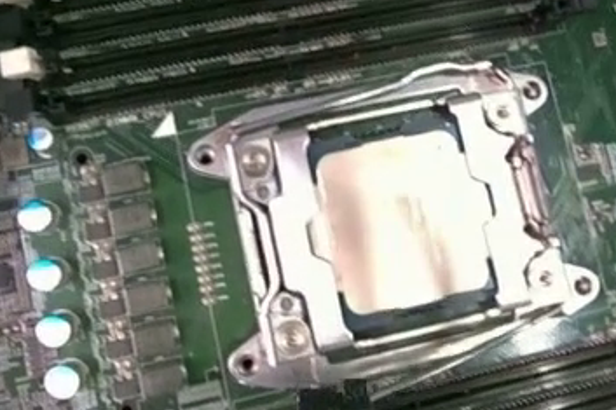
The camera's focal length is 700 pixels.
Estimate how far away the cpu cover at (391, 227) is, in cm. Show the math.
Actual size ≈ 7.4 cm
Edges: (358, 94), (425, 365)
Size in the image = √((425 − 358)² + (365 − 94)²) = 279 px
Distance from the camera = focal length × actual size ÷ size in the image = 700 × 7.4 ÷ 279 = 18.6 cm
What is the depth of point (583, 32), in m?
0.203
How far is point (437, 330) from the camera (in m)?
0.179
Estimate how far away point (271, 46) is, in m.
0.193
